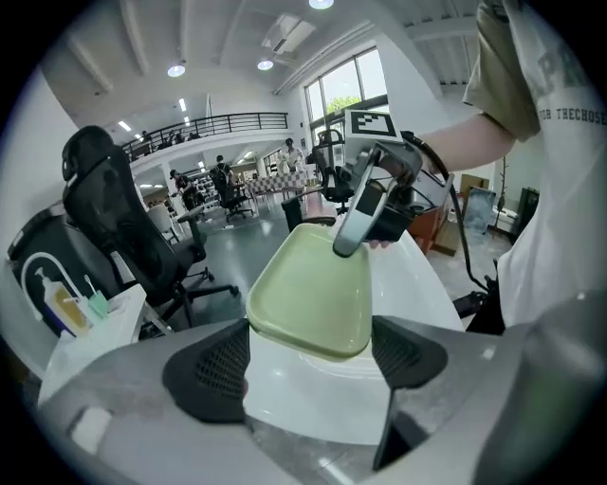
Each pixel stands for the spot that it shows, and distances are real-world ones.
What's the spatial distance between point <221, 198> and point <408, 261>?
Approximately 128.9in
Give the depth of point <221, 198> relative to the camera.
Approximately 104.3in
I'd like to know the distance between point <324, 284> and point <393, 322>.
Approximately 2.3in
